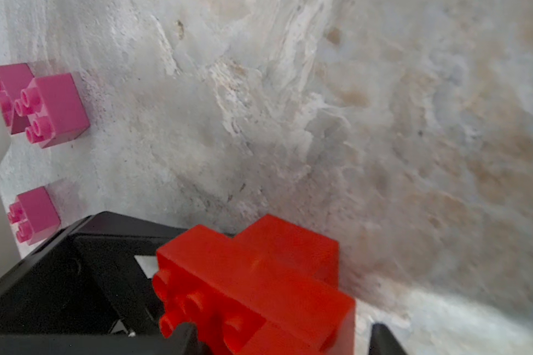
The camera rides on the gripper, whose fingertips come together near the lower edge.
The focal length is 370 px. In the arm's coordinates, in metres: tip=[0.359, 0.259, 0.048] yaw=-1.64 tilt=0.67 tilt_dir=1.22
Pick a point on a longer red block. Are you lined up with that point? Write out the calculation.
Longer red block: pixel (225, 289)
Going straight down, the gripper lands at: (355, 273)
Error right in the image ≈ -0.016 m
Error up in the image ≈ 0.012 m, ignoring height (the point only appears below the landing spot because of the viewpoint)
Image right, in the arm's axes = (cos(yaw), sin(yaw)) = (cos(-1.64), sin(-1.64)) = (-0.069, -0.998)
Image up, in the arm's axes = (-sin(yaw), cos(yaw)) = (0.998, -0.069)
Move = error right × image right + error up × image up = -0.016 × (-0.069, -0.998) + 0.012 × (0.998, -0.069) = (0.013, 0.015) m
New position = tip + move = (0.359, 0.259) + (0.013, 0.015) = (0.372, 0.274) m
Distance to move = √(0.013² + 0.015²) = 0.01985 m
Lined up (within 0.02 m)? 0.01985 < 0.02, so yes
